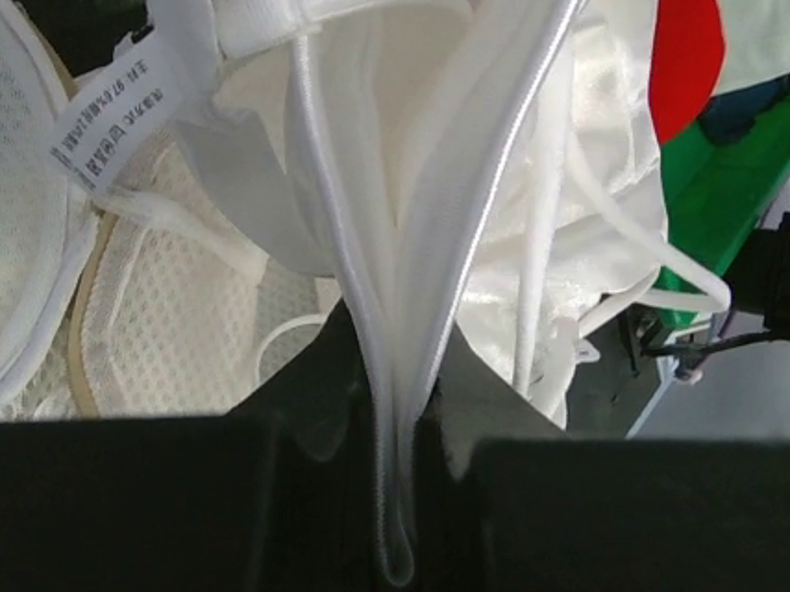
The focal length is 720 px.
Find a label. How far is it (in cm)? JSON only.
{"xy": [132, 98], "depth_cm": 10.8}
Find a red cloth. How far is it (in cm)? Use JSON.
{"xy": [691, 41], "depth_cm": 42.0}
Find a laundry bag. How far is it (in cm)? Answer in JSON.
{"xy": [452, 154], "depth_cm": 10.1}
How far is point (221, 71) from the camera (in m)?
0.10
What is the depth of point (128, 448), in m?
0.04
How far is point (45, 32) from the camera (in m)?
0.22
